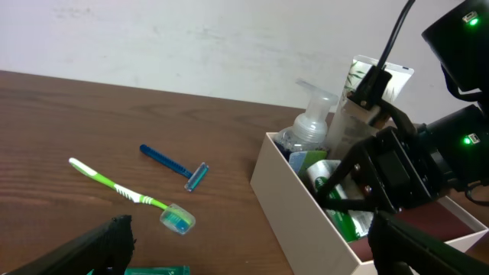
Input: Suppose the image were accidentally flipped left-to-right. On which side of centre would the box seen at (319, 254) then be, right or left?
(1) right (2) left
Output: (2) left
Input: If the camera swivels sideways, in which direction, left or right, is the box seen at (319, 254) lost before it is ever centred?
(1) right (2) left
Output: (2) left
